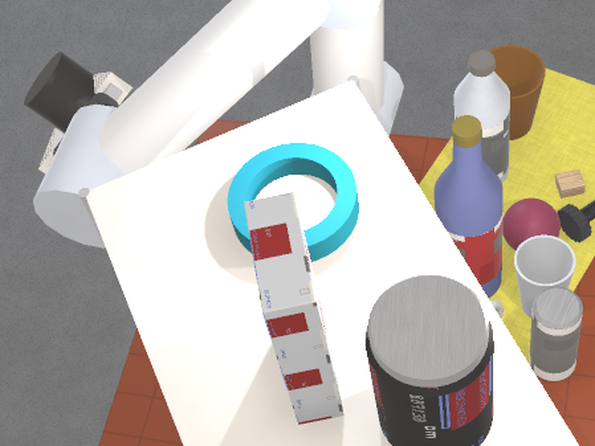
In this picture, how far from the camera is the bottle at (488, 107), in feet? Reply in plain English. About 4.6 ft from the camera.
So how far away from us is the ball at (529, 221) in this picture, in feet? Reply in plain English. The ball at (529, 221) sits about 4.7 ft away.
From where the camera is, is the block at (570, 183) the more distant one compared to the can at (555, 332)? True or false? true
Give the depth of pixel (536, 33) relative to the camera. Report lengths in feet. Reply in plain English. 8.2 ft, roughly.
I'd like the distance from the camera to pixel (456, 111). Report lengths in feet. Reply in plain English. Looks like 4.7 ft.
